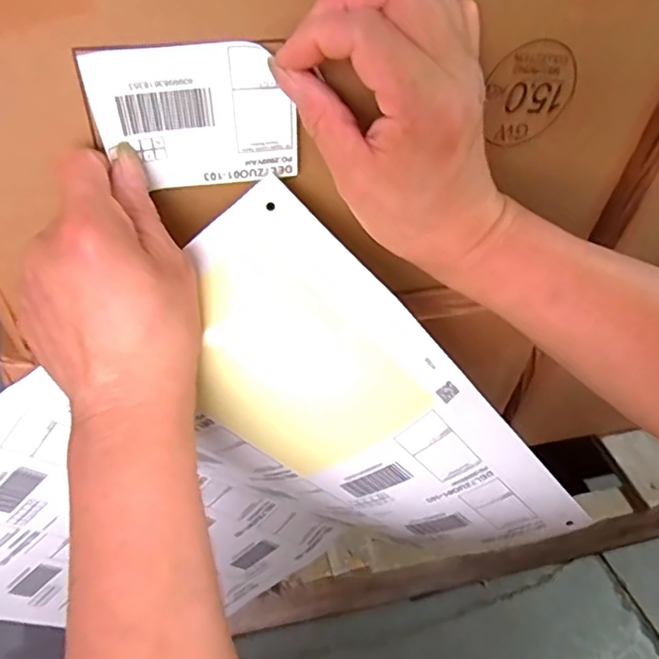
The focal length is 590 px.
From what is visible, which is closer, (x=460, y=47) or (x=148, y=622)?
(x=148, y=622)

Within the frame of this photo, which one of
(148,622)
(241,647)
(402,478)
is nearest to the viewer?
(148,622)

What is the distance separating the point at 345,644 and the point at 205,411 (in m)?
0.437

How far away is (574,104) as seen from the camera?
0.348 m

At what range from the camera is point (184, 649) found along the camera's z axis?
0.685ft

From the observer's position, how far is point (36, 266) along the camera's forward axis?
24.9cm

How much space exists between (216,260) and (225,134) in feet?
0.207

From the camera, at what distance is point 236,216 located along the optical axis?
307mm

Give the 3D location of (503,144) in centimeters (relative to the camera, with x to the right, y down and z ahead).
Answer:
(10.5, -11.1, 35.5)

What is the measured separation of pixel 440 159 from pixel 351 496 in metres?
0.219

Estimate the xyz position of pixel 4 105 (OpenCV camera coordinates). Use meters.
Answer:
(-0.142, -0.098, 0.259)

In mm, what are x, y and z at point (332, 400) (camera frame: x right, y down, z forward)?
(1, 39, 324)

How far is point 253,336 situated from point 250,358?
1.2 cm

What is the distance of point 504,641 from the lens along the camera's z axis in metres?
0.638

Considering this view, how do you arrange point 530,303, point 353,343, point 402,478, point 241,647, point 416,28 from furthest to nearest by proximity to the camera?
point 241,647 → point 402,478 → point 353,343 → point 530,303 → point 416,28

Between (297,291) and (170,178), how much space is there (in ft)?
0.287

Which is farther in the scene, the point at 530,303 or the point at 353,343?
the point at 353,343

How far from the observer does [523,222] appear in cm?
28.5

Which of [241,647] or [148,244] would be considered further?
[241,647]

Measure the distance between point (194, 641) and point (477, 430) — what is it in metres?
0.189

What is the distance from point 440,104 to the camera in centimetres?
23.4

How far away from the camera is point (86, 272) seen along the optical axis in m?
0.243

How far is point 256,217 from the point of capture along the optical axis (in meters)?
0.307
